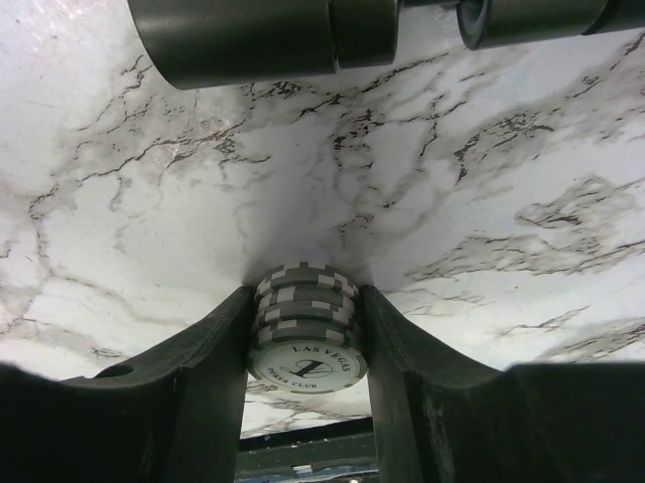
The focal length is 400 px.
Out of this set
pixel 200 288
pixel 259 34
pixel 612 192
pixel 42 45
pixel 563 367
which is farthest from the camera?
pixel 200 288

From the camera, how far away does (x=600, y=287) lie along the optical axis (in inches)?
5.68

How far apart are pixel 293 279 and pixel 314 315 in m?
0.017

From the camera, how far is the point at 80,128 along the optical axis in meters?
0.102

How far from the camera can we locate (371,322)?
0.114 m

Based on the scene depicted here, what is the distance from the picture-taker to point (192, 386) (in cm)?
7.6

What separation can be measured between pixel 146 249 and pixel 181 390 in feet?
0.254

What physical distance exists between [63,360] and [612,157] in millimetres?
240

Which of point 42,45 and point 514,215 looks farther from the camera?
point 514,215

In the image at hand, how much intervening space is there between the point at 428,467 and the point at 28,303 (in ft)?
0.554

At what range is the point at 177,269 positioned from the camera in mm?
142

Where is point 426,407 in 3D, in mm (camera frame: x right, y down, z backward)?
(14, 23, -56)

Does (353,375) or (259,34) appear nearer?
(259,34)

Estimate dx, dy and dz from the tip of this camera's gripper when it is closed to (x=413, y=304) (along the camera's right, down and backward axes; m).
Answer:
(0.040, 0.004, -0.005)

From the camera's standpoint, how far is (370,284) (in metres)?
0.146

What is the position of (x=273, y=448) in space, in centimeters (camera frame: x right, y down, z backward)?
(-3.8, 15.0, -28.7)

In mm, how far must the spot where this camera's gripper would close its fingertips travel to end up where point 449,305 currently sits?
55

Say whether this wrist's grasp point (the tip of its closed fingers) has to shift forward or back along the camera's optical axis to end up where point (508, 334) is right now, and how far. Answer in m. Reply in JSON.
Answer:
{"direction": "forward", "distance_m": 0.020}

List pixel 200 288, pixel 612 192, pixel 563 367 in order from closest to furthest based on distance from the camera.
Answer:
pixel 563 367 → pixel 612 192 → pixel 200 288

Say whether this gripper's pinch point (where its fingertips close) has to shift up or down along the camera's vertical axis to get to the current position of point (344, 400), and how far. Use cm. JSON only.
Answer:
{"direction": "down", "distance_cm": 6.8}

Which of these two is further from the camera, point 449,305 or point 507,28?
point 449,305

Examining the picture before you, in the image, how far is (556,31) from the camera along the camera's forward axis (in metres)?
0.064

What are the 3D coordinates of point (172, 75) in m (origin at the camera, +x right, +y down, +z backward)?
(-0.026, -0.028, -0.067)

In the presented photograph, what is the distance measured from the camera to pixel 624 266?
0.136 metres

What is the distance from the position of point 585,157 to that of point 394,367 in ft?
0.258

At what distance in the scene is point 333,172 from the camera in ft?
0.364

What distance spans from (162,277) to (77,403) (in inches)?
4.19
